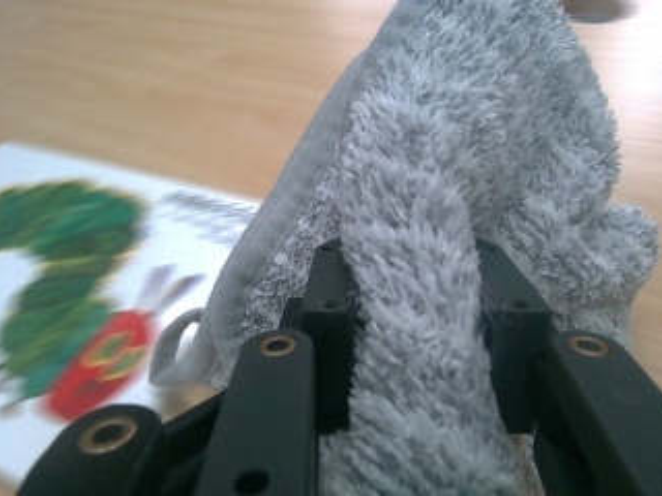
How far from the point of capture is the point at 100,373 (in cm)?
16.4

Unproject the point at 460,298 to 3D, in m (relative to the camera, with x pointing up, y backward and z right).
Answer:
(-0.009, -0.077, 0.023)

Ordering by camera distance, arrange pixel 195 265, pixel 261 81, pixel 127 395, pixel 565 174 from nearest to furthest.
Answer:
pixel 565 174 → pixel 127 395 → pixel 195 265 → pixel 261 81

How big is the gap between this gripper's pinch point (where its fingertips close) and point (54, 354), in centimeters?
13.6

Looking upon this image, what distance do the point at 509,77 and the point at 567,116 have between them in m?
0.022

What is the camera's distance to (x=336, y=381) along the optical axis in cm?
7.5

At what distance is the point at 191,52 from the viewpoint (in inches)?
13.37

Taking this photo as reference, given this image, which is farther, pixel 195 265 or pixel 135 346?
pixel 195 265

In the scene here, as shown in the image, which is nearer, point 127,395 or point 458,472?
point 458,472

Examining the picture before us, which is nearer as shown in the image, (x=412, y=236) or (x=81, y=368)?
(x=412, y=236)

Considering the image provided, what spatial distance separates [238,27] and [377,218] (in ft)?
1.069

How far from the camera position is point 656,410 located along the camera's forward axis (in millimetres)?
53

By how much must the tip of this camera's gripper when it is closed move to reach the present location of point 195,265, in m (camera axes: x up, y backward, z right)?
(0.001, -0.077, -0.073)

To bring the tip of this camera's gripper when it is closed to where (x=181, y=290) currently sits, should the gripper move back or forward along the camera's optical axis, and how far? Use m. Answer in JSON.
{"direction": "forward", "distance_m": 0.070}

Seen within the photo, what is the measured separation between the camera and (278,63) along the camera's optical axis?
309 millimetres

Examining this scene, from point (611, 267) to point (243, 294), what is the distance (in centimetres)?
8.7

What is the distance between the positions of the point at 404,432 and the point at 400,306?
20 millimetres

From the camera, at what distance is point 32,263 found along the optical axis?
20.1 centimetres

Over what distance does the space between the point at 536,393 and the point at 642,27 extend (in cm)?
30.6

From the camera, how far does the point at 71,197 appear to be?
225mm

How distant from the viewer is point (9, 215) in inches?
8.80

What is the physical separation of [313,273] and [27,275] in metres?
0.165

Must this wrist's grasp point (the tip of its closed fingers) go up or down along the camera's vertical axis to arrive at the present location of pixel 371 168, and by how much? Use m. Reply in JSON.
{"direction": "up", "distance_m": 0.024}

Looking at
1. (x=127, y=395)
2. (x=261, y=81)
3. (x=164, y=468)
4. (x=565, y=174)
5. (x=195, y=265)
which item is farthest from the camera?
(x=261, y=81)

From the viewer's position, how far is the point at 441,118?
89mm

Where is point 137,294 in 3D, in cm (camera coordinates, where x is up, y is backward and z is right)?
(-1.8, -18.3, -7.6)

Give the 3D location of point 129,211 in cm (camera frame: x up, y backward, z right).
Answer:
(1.7, -21.4, -9.2)
